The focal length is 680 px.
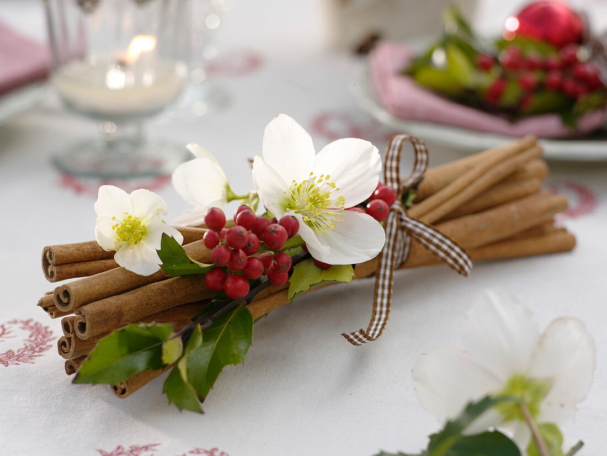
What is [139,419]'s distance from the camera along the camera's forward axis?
0.39 meters

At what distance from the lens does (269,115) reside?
0.89 metres

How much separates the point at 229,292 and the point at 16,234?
30 centimetres

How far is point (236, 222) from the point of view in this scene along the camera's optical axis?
401mm

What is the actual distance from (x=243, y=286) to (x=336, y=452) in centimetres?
11

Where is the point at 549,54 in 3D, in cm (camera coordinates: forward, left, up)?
(88, -32, 22)

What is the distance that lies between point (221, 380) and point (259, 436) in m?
0.05

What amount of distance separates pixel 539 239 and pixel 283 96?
468 mm

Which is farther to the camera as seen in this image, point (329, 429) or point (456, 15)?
point (456, 15)

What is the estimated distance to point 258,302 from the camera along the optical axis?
0.44 m

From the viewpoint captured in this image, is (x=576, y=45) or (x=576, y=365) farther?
(x=576, y=45)

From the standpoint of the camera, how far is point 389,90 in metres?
0.82

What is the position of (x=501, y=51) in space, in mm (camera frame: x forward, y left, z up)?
(910, -264, 236)

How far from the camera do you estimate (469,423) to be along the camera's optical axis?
0.29 meters

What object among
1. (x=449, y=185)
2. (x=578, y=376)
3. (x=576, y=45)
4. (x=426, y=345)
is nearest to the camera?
(x=578, y=376)

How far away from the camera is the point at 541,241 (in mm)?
587

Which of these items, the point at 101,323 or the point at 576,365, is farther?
the point at 101,323

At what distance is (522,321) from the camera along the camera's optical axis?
32 cm

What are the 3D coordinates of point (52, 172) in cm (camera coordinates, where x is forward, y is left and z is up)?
(73, 27, 6)

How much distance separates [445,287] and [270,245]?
20 centimetres

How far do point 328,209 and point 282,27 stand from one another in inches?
34.3

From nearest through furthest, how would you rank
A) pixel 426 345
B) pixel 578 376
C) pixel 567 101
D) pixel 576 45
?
1. pixel 578 376
2. pixel 426 345
3. pixel 567 101
4. pixel 576 45

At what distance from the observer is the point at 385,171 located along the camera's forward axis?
52 cm
